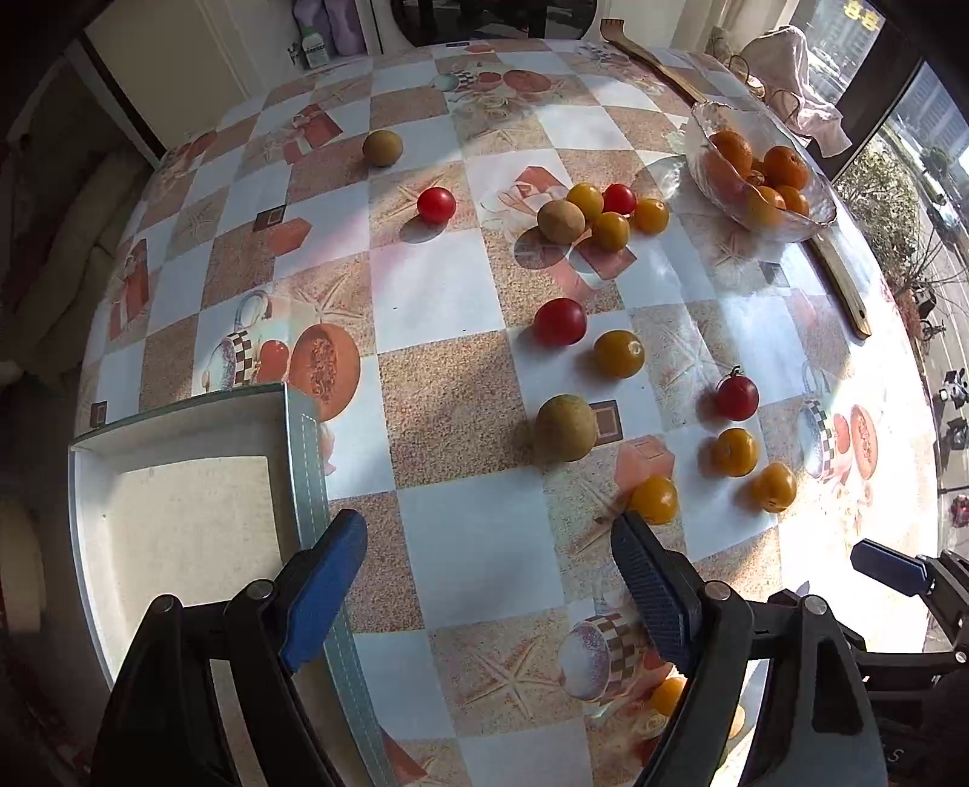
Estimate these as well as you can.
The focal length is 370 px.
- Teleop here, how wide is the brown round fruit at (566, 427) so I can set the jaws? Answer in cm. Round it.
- 3 centimetres.
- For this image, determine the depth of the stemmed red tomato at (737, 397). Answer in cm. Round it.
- 15 centimetres.
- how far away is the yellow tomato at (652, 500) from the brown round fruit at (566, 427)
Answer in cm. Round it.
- 5 centimetres.
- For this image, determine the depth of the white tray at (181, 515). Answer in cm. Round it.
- 16 centimetres.
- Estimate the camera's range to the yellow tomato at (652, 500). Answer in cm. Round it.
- 14 centimetres.
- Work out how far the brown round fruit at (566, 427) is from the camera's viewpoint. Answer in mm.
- 145 millimetres.
